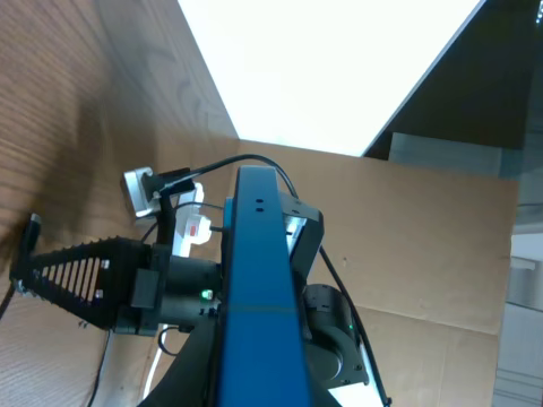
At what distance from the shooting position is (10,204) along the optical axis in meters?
0.253

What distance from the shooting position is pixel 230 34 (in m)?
0.542

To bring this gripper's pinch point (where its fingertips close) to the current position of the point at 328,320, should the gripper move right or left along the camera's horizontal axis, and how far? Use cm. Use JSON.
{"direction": "right", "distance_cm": 5.4}

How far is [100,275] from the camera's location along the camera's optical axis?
0.259 metres

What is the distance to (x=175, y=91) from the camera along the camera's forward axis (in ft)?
1.740

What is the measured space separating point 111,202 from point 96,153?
0.071 metres

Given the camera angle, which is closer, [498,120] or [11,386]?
[11,386]

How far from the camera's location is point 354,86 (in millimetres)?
651

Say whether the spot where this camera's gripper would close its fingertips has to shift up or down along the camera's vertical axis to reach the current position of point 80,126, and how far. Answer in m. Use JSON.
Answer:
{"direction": "up", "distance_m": 0.104}

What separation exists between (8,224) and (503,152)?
3.321m

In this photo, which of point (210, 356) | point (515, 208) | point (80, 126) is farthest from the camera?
point (515, 208)

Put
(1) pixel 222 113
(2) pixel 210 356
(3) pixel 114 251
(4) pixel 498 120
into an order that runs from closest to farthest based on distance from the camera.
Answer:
(2) pixel 210 356, (3) pixel 114 251, (1) pixel 222 113, (4) pixel 498 120

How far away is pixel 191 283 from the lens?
0.938 feet

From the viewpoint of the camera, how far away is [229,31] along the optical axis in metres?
0.532

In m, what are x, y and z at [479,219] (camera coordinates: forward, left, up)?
(0.997, -0.543, -0.043)

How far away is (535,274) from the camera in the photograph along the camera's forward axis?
2848 millimetres

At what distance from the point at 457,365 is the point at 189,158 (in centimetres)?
84.4

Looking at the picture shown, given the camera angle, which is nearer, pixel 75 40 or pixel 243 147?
pixel 75 40

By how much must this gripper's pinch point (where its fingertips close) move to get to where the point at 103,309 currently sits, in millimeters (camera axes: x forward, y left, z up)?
(155, 111, -41)

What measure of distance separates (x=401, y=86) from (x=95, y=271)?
1.813 feet

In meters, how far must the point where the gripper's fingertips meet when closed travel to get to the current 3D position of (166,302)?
0.198

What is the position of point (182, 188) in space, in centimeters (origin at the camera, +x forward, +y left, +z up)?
(30.8, 7.6, 1.3)

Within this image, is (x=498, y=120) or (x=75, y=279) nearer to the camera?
(x=75, y=279)

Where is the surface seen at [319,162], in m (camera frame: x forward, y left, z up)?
(1.068, -0.136, 0.119)

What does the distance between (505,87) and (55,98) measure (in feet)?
9.428

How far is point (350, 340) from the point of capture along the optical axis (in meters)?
0.298

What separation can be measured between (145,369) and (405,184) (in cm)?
78.9
